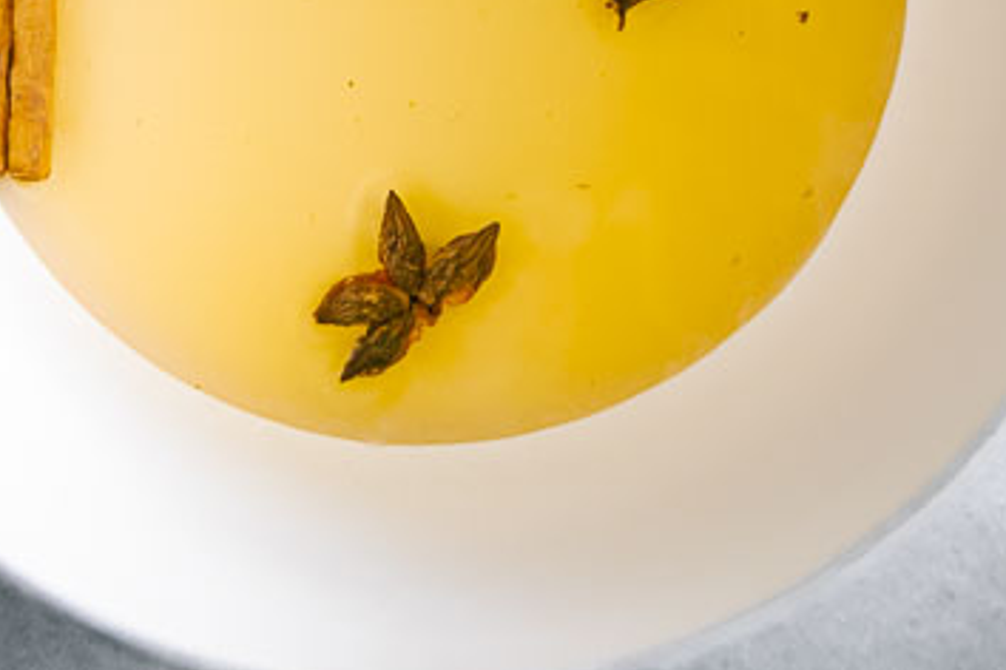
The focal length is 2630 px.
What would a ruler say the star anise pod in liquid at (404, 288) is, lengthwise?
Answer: About 1.2 inches
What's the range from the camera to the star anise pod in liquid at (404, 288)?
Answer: About 14.7 inches
